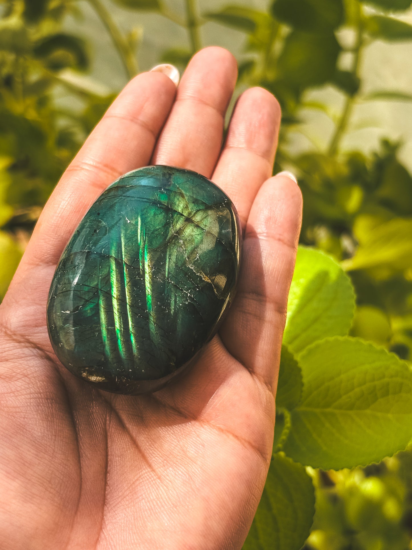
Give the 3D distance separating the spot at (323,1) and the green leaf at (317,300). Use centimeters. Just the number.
11.5
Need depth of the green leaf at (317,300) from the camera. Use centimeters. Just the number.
21.8
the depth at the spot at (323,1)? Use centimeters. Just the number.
25.7
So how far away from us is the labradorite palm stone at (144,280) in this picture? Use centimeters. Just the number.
20.1
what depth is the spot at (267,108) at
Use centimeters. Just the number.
25.1
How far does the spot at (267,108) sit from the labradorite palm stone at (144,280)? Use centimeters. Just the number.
8.8
